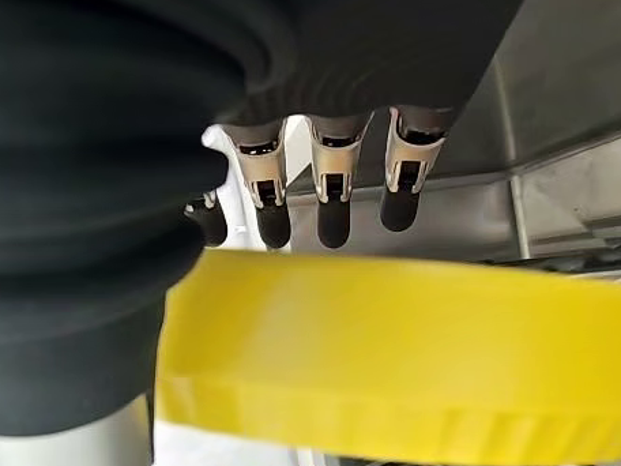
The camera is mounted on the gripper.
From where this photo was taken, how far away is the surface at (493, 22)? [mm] 76 mm
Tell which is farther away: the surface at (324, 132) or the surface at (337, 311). the surface at (324, 132)
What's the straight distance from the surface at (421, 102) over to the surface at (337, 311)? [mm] 61 mm
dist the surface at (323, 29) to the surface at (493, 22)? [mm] 29 mm
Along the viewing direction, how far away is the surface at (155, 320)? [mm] 66 mm
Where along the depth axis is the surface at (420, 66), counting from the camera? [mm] 85 mm
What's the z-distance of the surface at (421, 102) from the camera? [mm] 101 mm
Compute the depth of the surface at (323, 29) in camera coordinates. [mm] 69 mm
